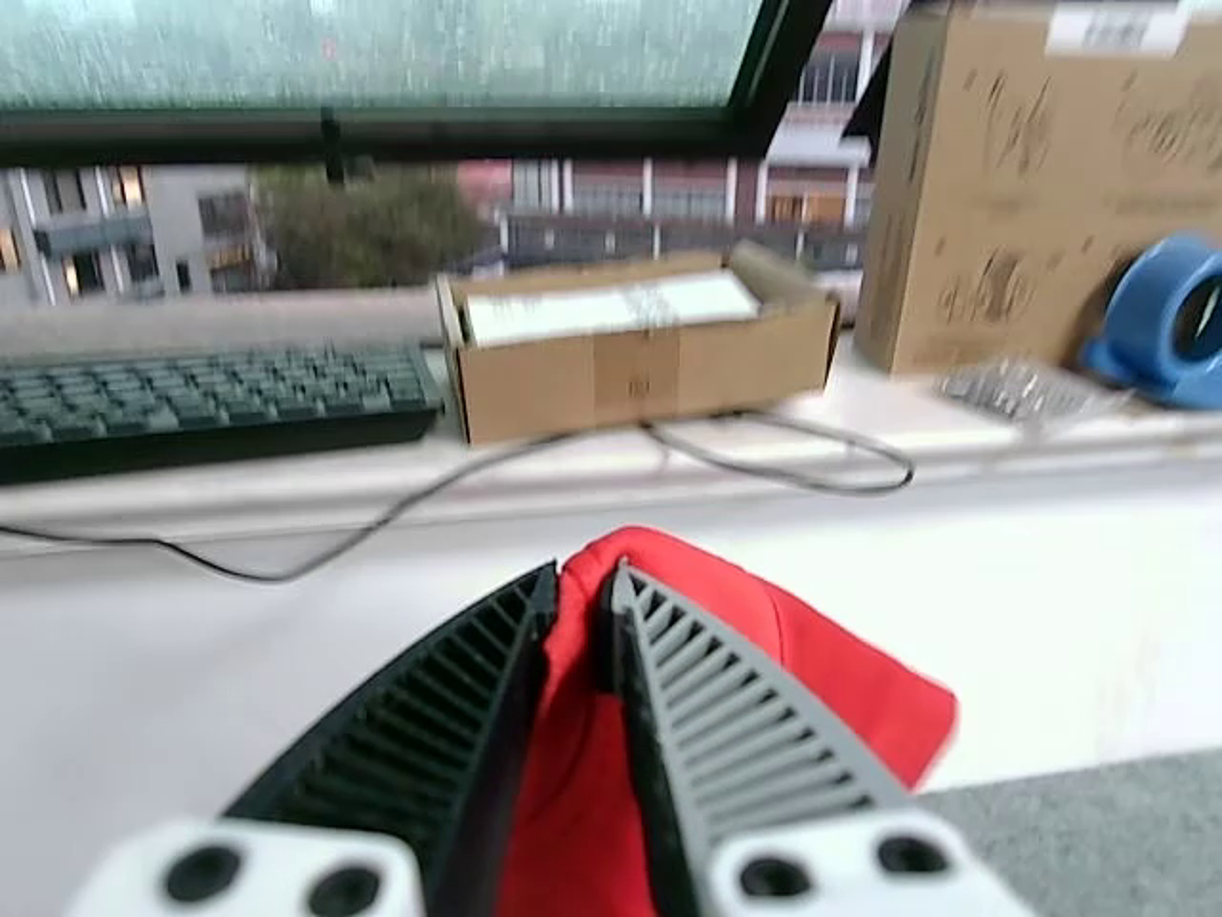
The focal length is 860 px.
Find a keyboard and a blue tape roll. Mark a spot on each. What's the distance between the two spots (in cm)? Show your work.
Keyboard: pixel (212, 394), depth: about 40.1 cm
Blue tape roll: pixel (1169, 318), depth: about 45.5 cm
Gap in the image plane: about 48.0 cm
Depth gap = 45.5 - 40.1 = 5.4 cm
Distance = sqrt(gap in the image plane^2 + depth gap^2) = sqrt(48.0^2 + 5.4^2) = 48.3 cm
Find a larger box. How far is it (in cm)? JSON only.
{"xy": [1041, 172], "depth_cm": 46.5}
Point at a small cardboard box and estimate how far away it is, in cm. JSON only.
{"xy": [642, 354], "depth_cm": 40.7}
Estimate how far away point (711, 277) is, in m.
0.50
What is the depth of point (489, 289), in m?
0.48
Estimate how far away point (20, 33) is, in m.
0.69
